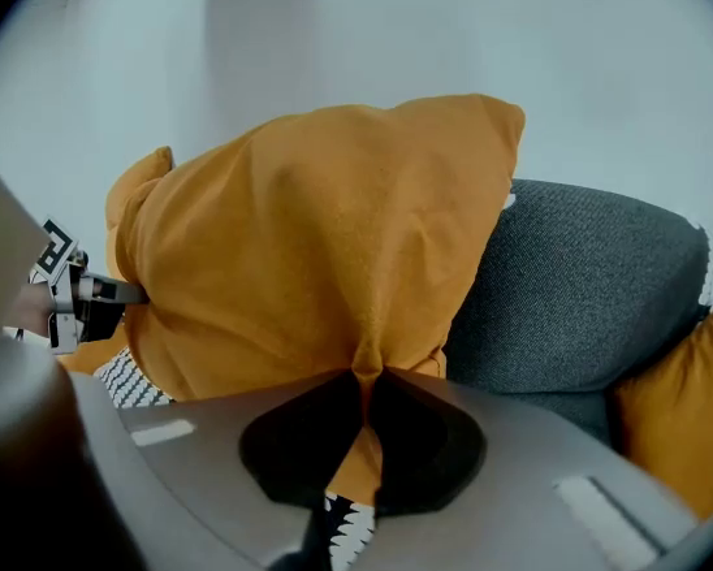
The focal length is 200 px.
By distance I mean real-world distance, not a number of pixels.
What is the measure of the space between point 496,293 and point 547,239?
0.252ft

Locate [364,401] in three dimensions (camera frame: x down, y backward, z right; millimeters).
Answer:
(64, -100, 4)

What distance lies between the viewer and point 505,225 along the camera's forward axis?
0.141 meters

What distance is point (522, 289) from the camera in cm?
14.5

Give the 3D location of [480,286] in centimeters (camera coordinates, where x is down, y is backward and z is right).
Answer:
(0.2, -15.8, 11.2)

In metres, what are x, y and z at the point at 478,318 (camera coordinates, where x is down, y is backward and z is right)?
(0.032, -0.162, 0.113)

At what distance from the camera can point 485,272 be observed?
0.505 feet

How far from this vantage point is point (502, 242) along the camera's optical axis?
5.67 inches

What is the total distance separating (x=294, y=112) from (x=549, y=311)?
1.199 feet

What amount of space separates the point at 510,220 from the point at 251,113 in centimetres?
34.2

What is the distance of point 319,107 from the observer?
0.582 feet

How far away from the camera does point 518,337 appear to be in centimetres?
15.1

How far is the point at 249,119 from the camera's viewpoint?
20.5 cm

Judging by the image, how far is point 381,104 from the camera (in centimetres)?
15.9

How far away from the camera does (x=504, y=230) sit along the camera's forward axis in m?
0.142
